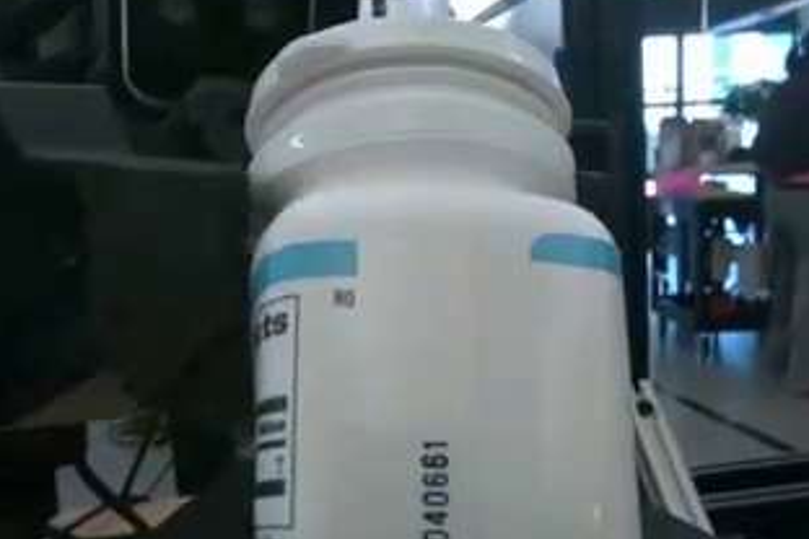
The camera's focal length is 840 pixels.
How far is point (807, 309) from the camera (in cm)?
341.5
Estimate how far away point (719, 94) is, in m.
4.459
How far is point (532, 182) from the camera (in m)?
0.089
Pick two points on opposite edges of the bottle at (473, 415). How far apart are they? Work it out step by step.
Actual size ≈ 3.6 cm
Endpoints: (256, 416), (629, 415)
Size in the image = √((629 - 256)² + (416 - 415)²) = 373 px
